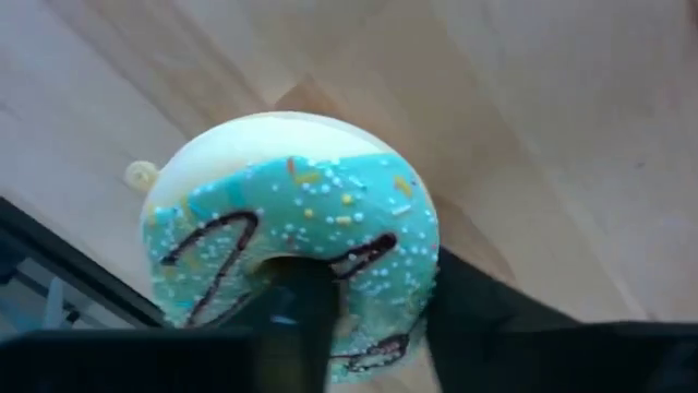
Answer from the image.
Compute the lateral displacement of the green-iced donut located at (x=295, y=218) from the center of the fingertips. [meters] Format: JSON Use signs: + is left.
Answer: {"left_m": 0.021}
